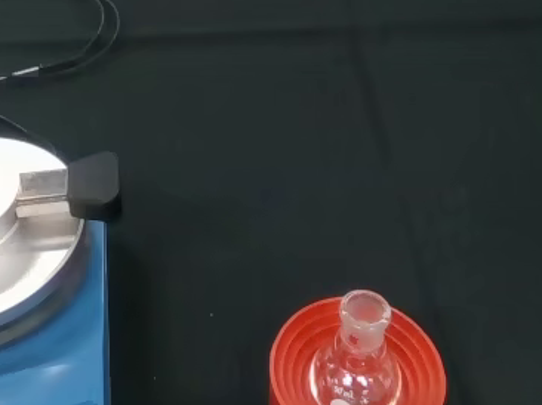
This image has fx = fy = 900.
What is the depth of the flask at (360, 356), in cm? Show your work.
Actual size ≈ 4.1 cm
Edge pixels: (315, 360), (390, 355)
Size in the image = √((390 - 315)² + (360 - 355)²) = 75 px
Distance from the camera = focal length × actual size / size in the image = 900 × 4.1 / 75 = 49.2 cm
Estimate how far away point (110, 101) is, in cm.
74.0
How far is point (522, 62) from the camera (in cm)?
77.1
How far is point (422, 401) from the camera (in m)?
0.486
